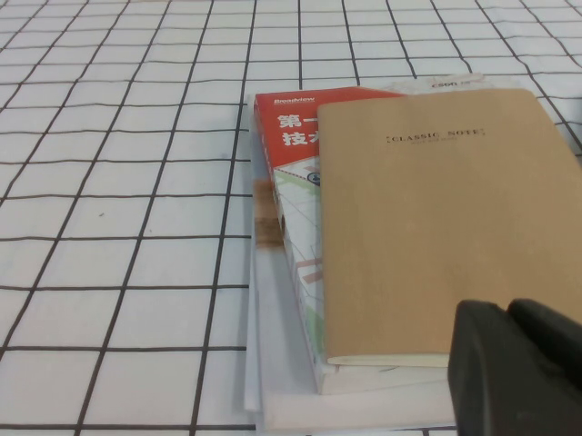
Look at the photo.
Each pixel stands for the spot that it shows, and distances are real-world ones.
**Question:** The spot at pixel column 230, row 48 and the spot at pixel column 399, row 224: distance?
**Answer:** My estimate is 32.0 centimetres.

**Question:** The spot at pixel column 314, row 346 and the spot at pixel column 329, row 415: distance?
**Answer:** My estimate is 2.9 centimetres.

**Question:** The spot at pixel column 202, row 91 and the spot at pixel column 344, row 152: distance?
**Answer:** My estimate is 18.6 centimetres.

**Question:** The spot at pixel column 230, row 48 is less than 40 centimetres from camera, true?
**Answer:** No

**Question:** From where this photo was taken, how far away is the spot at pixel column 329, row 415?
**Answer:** About 23.0 centimetres.

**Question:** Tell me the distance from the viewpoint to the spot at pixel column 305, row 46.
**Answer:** Estimated at 52.1 centimetres.

